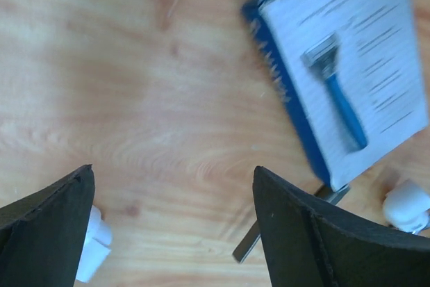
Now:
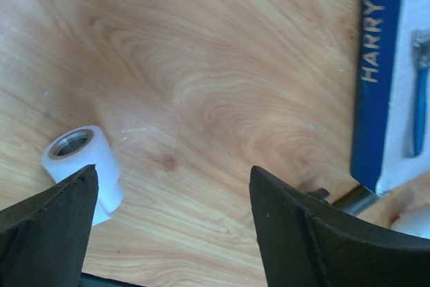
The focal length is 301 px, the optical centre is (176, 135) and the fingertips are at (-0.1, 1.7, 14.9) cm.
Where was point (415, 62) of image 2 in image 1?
[317, 76]
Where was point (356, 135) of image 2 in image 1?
[300, 142]
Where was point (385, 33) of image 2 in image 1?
[278, 63]
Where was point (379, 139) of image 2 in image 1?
[315, 146]
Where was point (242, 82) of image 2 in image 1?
[170, 134]
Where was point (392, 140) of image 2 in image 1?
[328, 143]
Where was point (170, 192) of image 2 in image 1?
[142, 232]
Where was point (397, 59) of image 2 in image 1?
[296, 81]
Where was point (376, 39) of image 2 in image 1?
[275, 67]
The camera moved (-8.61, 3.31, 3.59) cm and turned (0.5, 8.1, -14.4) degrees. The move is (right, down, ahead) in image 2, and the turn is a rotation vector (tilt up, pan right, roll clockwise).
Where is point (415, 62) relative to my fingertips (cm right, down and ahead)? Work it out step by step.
In image 1: (317, 76)
Lens distortion: small
Without the rotation = (317, 76) rotated by (-0.5, -8.1, 14.4) degrees = (277, 112)
Shift in x = 277 - 415 = -138 px
Pixels from centre = 277 - 176 = 101 px
Depth = (focal length * move right - pixels from centre * move ahead) / shift = (301 * (-8.61) - 101 * 3.59) / (-138) = (-2591.61 - 362.59) / (-138) = -2954.2 / (-138) = 21.4 cm
Right of the camera: about 17.2 cm
Down from the camera: about -5.3 cm
From the fingertips = (right, down, depth) - fingertips = (17.2, -5.3, 21.4) - (-0.1, 1.7, 14.9) = (17.3, -7.0, 6.5) cm
Between the fingers? no
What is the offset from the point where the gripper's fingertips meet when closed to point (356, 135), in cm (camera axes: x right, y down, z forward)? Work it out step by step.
In image 1: (300, 142)
Lens distortion: small
Without the rotation = (300, 142) rotated by (-0.5, -8.1, 14.4) degrees = (248, 168)
Shift in x = 248 - 356 = -108 px
Pixels from centre = 248 - 176 = 72 px
Depth = (focal length * move right - pixels from centre * move ahead) / shift = (301 * (-8.61) - 72 * 3.59) / (-108) = (-2591.61 - 258.48) / (-108) = -2850.09 / (-108) = 26.4 cm
Right of the camera = (x - centre x) * depth / focal length = (356 - 176) * 26.4 / 301 = 15.8 cm
Down from the camera = (y - centre y) * depth / focal length = (135 - 135) * 26.4 / 301 = 0.0 cm
From the fingertips = (right, down, depth) - fingertips = (15.8, 0.0, 26.4) - (-0.1, 1.7, 14.9) = (15.9, -1.7, 11.5) cm
Between the fingers? no
